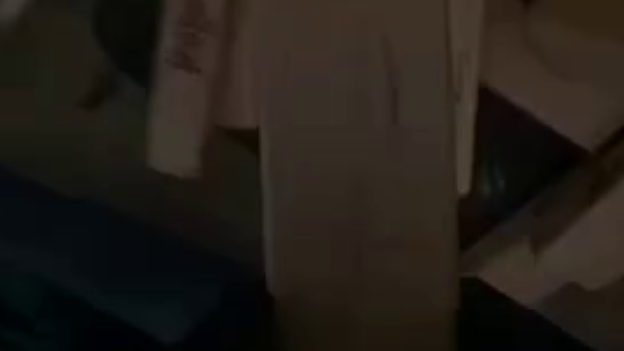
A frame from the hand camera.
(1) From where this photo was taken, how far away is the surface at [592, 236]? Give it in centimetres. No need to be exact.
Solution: 21 cm.
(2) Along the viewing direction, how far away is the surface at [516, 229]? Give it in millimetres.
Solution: Looks like 233 mm.
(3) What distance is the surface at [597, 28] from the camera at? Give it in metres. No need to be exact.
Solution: It's about 0.17 m away.
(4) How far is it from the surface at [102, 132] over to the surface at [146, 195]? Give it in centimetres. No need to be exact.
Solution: I get 3 cm.
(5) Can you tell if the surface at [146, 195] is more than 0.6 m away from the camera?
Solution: No
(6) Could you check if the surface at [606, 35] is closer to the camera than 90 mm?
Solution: No
